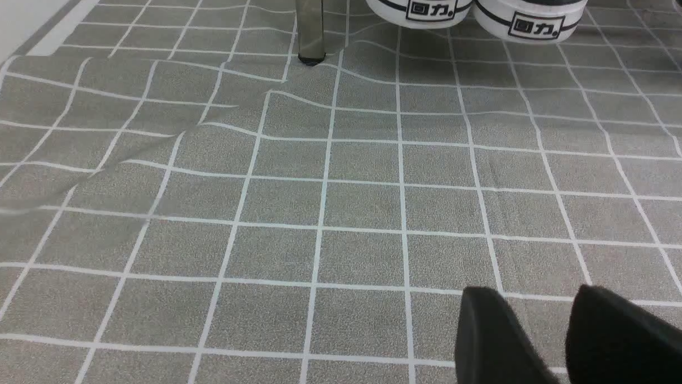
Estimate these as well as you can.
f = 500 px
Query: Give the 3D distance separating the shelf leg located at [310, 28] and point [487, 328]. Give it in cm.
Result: Around 35.2 cm.
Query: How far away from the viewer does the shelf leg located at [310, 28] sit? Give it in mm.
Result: The shelf leg located at [310, 28] sits about 406 mm away.
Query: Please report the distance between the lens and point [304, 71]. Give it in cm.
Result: I'd say 41.5 cm.
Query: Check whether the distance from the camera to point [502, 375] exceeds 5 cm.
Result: Yes.
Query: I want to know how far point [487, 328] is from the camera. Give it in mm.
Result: Estimated at 95 mm.
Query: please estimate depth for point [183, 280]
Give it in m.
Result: It's 0.261 m away.
